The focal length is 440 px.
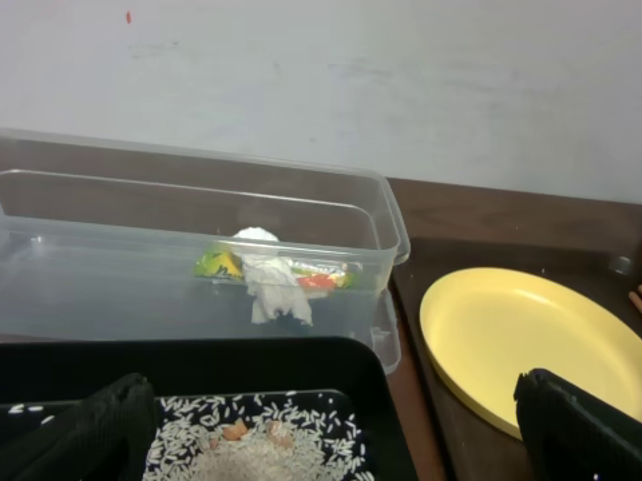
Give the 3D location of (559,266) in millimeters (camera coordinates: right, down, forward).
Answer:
(256, 28, 456)

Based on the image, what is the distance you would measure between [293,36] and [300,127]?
11.0 centimetres

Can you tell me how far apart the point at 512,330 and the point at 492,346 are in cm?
3.3

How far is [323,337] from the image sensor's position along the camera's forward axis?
273 mm

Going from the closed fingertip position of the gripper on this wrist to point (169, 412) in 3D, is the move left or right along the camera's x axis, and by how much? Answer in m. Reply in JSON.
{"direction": "left", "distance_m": 0.092}

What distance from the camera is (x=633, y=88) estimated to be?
1.834ft

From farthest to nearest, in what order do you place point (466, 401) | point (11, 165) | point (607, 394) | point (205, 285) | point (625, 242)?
point (625, 242)
point (11, 165)
point (607, 394)
point (466, 401)
point (205, 285)

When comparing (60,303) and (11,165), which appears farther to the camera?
(11,165)

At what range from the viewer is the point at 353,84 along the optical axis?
1.791 ft

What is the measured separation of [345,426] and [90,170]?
279mm

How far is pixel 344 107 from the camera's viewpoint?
22.07 inches

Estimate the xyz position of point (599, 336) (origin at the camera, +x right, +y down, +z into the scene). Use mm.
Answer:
(235, 81, 356)

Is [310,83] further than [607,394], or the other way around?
[310,83]

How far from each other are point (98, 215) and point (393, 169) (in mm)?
382

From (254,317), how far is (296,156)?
1.159 feet

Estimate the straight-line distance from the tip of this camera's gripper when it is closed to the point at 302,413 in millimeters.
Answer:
190

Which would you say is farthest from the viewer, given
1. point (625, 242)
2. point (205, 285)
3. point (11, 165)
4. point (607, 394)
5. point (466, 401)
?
point (625, 242)

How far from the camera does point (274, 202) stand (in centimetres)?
37.3

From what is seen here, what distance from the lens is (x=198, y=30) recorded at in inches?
20.04

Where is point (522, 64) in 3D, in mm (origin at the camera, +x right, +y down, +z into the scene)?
(255, -223, 540)

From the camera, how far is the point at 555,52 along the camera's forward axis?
534mm

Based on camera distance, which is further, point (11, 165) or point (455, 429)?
point (11, 165)

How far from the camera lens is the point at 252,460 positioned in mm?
239

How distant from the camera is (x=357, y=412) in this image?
0.896 feet

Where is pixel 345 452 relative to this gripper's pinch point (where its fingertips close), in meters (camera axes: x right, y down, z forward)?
(0.013, 0.089, 0.156)

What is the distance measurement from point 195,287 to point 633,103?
62.1cm

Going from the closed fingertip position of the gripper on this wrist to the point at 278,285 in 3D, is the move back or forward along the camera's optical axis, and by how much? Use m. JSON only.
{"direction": "forward", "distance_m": 0.172}
